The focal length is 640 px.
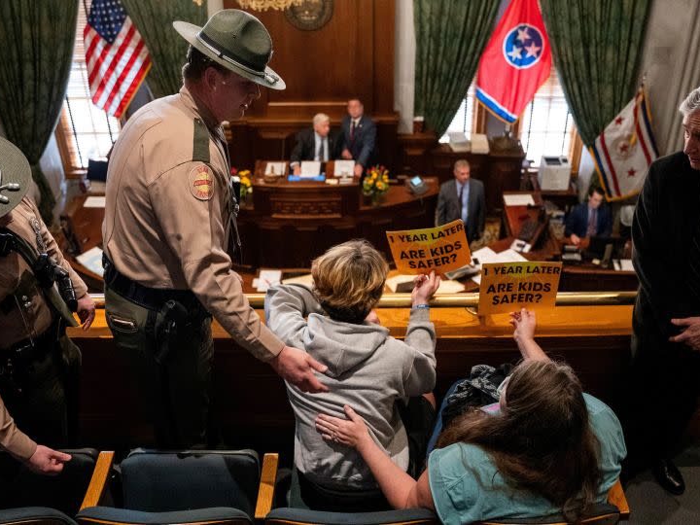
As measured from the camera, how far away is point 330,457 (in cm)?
190

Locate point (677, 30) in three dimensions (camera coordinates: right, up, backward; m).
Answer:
(3.35, 2.38, -6.53)

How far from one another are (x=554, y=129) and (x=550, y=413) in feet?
24.7

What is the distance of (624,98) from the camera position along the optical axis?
7424mm

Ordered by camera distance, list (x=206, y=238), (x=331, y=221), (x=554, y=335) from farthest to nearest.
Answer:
(x=331, y=221)
(x=554, y=335)
(x=206, y=238)

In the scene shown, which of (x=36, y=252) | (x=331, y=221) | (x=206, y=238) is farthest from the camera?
(x=331, y=221)

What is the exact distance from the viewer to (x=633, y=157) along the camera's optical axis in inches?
277

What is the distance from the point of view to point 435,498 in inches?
65.7

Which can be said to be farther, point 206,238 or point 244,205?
point 244,205

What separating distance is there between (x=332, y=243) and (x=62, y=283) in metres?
4.73

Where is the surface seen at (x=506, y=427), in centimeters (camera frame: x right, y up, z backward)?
(40, -42, -163)

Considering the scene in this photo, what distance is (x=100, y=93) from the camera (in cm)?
774

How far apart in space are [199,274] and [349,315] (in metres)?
0.45

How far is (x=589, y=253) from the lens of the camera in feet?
18.3

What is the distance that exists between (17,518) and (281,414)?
119 centimetres

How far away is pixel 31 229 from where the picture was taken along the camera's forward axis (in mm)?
2126

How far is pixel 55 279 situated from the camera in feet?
6.88

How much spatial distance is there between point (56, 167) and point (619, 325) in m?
7.76

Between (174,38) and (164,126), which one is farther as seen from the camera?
(174,38)

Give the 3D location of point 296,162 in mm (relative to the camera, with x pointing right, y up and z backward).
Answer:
(-582, 1074, -6854)

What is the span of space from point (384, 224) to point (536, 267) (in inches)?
187

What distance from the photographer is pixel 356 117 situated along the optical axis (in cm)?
742

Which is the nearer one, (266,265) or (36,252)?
(36,252)
